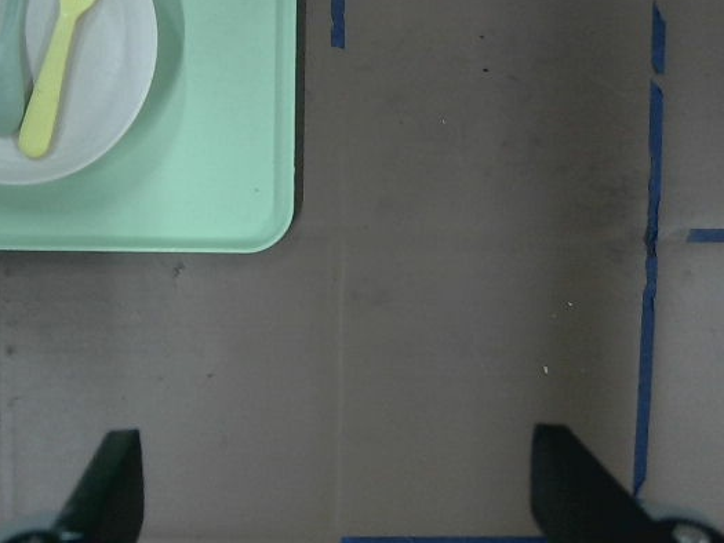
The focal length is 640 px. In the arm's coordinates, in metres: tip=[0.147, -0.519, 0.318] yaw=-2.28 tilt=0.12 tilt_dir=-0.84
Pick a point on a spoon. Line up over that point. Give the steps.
Spoon: at (2, 80)
Where the gripper would land: (297, 295)
Offset right in the image ≈ -0.205 m
Offset up in the image ≈ 0.157 m
Image right, in the arm's axes = (cos(yaw), sin(yaw)) = (cos(-2.28), sin(-2.28)) = (-0.651, -0.759)
Image up, in the arm's axes = (-sin(yaw), cos(yaw)) = (0.759, -0.651)
Move = offset right · image right + offset up · image up = -0.205 · (-0.651, -0.759) + 0.157 · (0.759, -0.651) = (0.253, 0.053) m
Target = tip + move = (0.147, -0.519) + (0.253, 0.053) = (0.400, -0.466) m
Distance to move = √(0.253² + 0.053²) = 0.258 m
Lined up before the move (within 0.02 m)? 0.258 ≥ 0.02, so no
